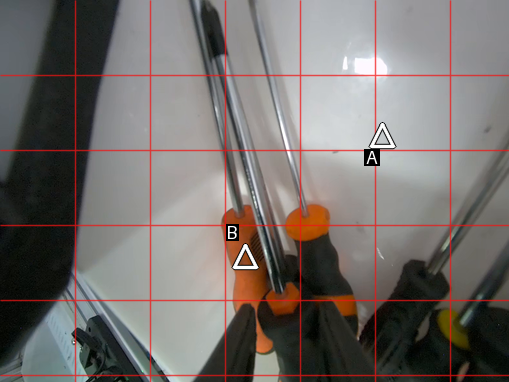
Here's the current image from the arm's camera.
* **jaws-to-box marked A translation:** Right by 3.1 cm, up by 7.1 cm and forward by 1.0 cm.
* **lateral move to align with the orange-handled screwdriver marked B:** Left by 1.9 cm.
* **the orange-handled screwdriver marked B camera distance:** 9.8 cm.
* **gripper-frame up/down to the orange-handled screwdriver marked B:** Up by 2.0 cm.
